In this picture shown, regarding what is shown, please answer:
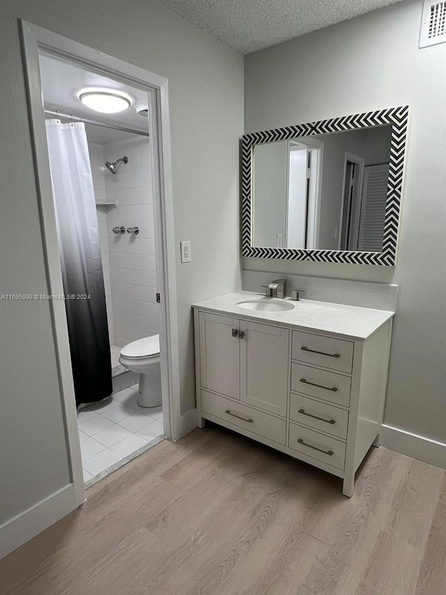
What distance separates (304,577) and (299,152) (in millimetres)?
2093

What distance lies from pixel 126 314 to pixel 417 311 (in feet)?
8.69

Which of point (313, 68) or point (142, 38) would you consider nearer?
point (142, 38)

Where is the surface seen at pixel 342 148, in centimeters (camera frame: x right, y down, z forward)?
(66, -82, 200)

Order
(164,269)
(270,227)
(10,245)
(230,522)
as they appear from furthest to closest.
(270,227)
(164,269)
(230,522)
(10,245)

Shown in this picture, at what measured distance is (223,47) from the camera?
213cm

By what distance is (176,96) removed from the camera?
190cm

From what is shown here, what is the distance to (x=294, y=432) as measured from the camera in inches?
74.6

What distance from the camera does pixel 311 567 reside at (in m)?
1.42

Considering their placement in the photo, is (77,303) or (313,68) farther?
(77,303)

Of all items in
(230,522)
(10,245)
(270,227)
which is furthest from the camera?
(270,227)

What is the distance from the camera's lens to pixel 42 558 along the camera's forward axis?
1.47 m

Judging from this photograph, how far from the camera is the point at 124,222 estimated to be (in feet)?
11.2

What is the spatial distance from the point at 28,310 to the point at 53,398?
1.34 ft

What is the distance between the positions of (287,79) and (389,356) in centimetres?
172

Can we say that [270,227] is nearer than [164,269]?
No

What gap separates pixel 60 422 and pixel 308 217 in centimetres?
171

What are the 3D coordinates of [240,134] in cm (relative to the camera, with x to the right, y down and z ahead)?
(11, -106, 236)

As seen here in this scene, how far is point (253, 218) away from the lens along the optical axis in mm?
2426

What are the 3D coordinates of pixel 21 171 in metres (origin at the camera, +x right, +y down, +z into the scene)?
(-0.74, -0.47, 1.34)

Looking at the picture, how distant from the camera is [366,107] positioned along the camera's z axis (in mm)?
1904

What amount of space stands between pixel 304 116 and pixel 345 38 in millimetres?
409

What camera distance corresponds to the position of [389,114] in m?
1.80
